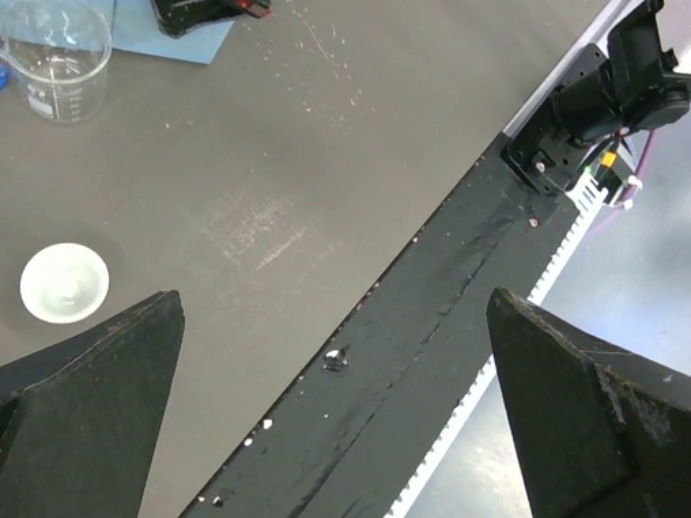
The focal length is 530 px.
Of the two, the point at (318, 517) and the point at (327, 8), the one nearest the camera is the point at (318, 517).
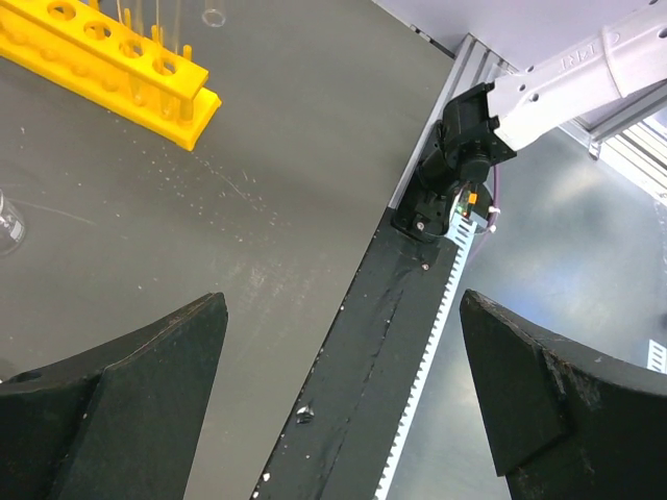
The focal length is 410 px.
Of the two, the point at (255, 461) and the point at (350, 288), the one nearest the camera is the point at (255, 461).
